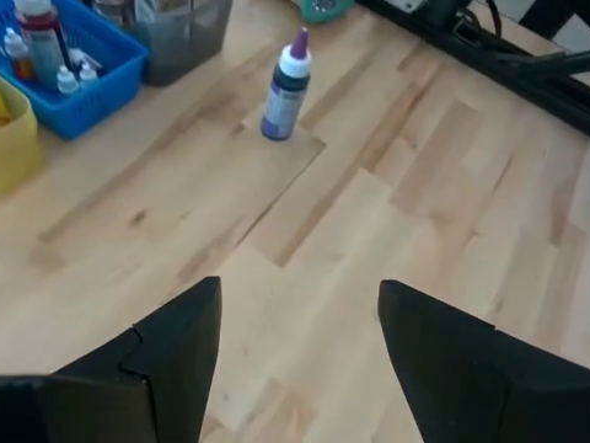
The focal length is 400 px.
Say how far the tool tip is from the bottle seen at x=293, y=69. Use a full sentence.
From the end effector fingertips to the bottle seen at x=293, y=69 it is 29.1 centimetres.
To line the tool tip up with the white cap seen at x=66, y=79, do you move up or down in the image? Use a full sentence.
In the wrist camera image, pointing straight at the white cap seen at x=66, y=79 requires the gripper to move up.
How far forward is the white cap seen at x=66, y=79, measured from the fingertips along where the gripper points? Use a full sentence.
In the pointing direction, the distance still to close between the jaws and the white cap seen at x=66, y=79 is 28.7 centimetres.
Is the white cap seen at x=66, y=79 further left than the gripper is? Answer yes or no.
Yes
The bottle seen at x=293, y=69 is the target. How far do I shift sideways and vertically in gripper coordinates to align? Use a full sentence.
The sideways and vertical offset from the gripper's axis to the bottle seen at x=293, y=69 is 1.3 centimetres right and 6.5 centimetres up.
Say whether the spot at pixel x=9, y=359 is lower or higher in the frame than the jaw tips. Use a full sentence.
In the frame, the spot at pixel x=9, y=359 appears lower than the jaw tips.
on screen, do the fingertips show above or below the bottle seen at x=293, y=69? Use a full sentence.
The fingertips appear below the bottle seen at x=293, y=69 in the camera image.
